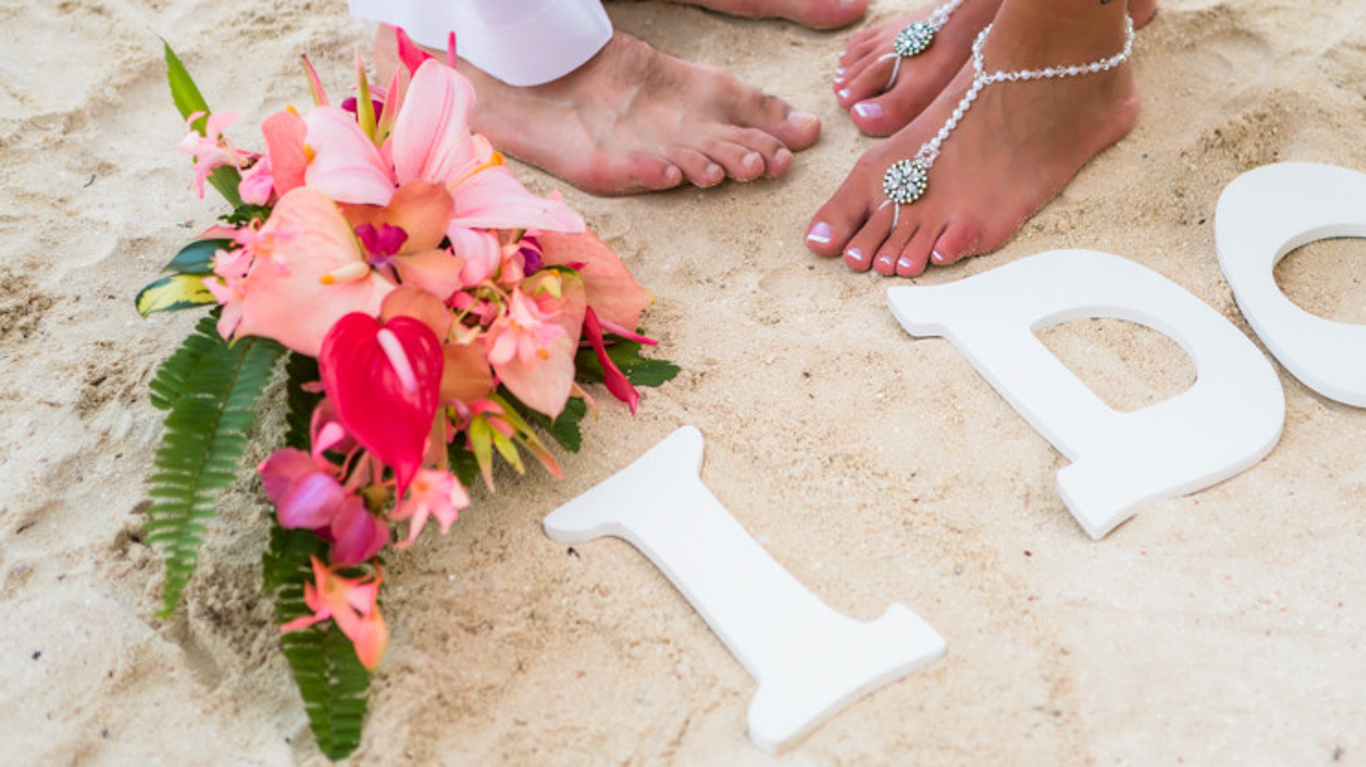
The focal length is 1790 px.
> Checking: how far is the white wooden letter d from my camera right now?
0.920 metres
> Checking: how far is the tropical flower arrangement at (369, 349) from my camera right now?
0.778 metres
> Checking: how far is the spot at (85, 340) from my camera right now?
0.951 metres
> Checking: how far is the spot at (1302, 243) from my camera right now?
1.035 metres
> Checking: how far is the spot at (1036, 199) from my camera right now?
1.052 metres
